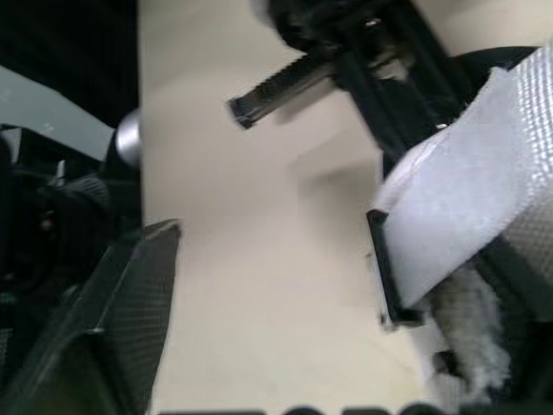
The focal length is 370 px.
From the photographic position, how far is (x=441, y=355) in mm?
80

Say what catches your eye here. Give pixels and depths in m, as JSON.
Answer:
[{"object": "loose strap", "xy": [477, 190], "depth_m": 0.069}]

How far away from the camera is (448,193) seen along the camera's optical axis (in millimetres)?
73

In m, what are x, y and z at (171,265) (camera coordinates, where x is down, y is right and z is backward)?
(0.015, -0.027, -0.096)

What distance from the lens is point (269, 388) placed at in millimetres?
167

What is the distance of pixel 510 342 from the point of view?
0.212 feet

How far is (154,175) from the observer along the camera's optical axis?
0.228 metres

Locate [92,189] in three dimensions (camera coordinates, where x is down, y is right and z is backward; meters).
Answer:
(-0.016, -0.161, -0.322)

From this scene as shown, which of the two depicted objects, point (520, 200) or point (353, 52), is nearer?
point (520, 200)

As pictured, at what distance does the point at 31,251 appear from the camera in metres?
0.244

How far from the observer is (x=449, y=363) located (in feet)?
0.258

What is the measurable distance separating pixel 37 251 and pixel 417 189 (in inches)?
10.20

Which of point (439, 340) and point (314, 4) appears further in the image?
point (314, 4)

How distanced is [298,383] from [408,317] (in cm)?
10.5

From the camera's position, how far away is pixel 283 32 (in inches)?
5.27

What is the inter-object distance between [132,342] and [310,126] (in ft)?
0.479

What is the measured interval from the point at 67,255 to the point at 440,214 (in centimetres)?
27.2

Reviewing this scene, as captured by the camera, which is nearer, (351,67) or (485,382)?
(485,382)
